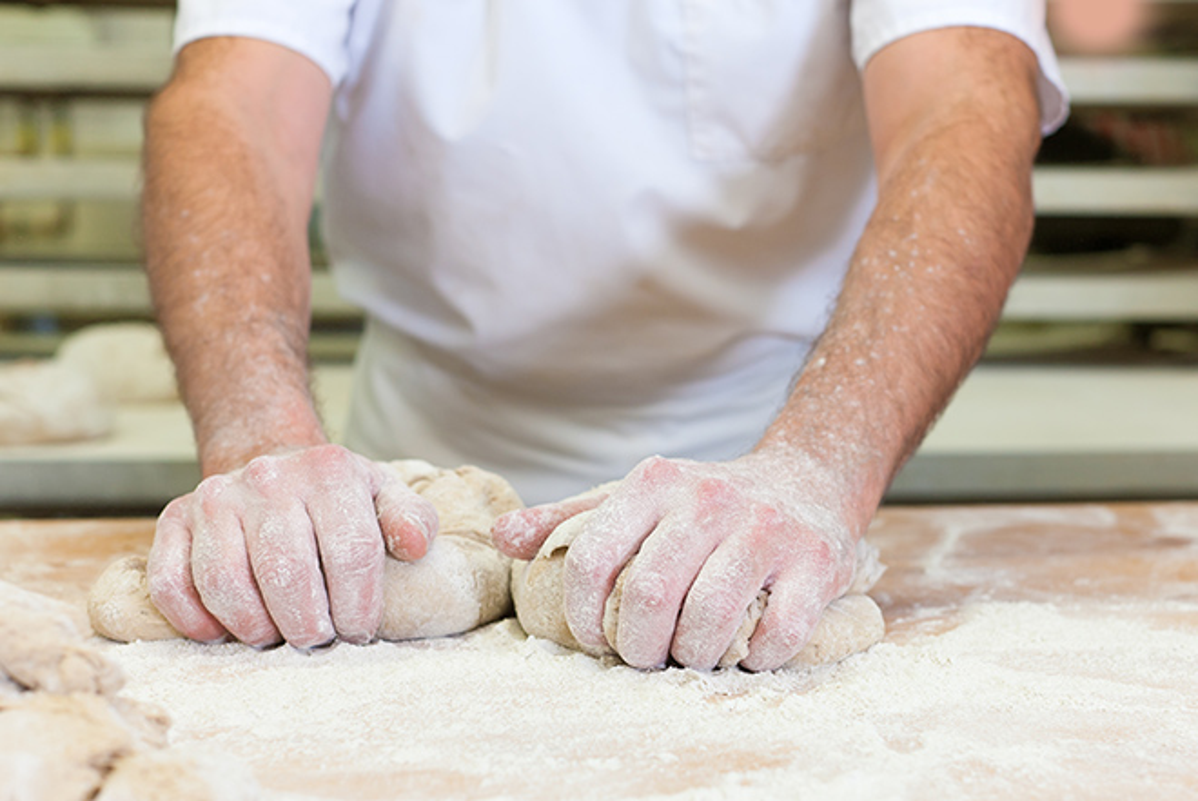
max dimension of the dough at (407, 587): 172 millimeters
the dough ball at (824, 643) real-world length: 152 millimeters
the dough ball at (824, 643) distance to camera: 692 millimeters
